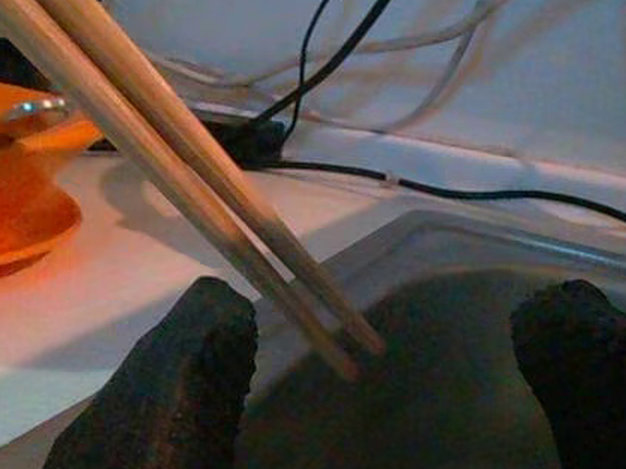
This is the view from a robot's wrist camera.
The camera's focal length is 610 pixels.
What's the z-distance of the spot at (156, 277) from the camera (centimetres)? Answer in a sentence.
I'd estimate 27.3 cm.

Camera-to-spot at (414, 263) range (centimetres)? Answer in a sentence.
It's roughly 32.3 cm from the lens.

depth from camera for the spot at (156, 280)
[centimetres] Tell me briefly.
Roughly 27.2 cm.

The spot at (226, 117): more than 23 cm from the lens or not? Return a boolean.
True

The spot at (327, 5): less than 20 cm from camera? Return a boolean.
False

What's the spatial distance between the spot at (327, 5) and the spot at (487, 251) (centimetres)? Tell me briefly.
Around 23.5 cm.

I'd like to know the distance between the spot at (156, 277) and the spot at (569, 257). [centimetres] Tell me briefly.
About 23.4 cm apart.

